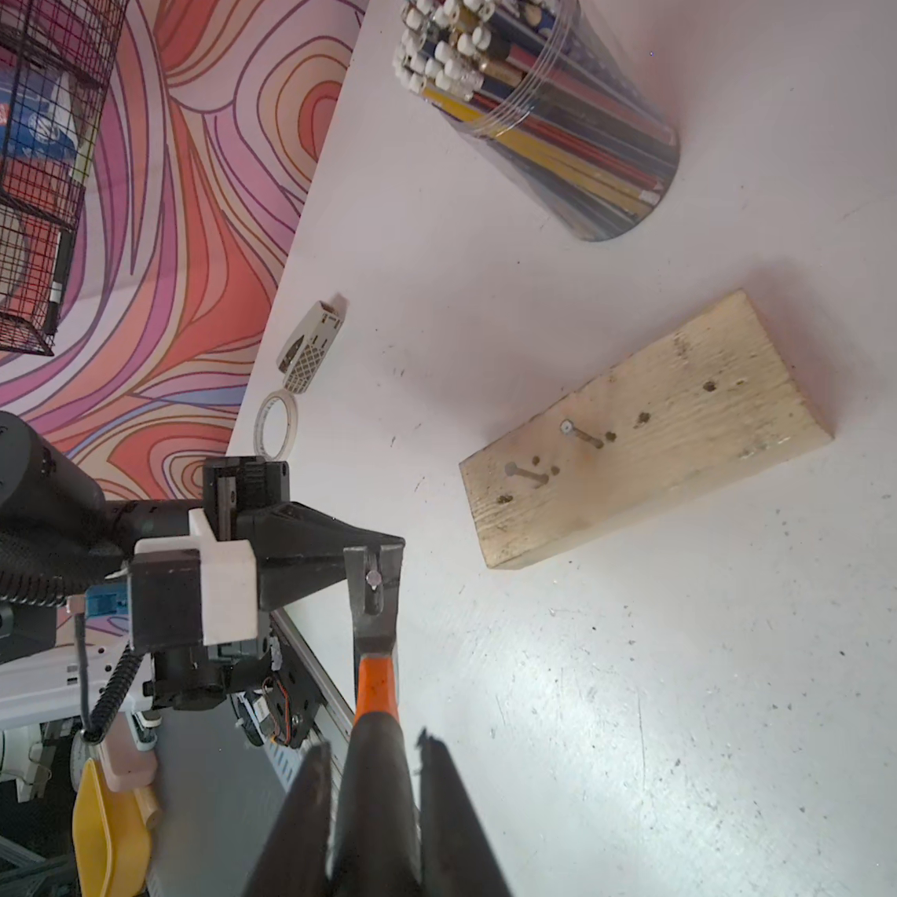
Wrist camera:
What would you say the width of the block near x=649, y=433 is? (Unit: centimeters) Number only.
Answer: 8.5
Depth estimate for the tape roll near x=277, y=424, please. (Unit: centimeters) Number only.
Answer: 67.9
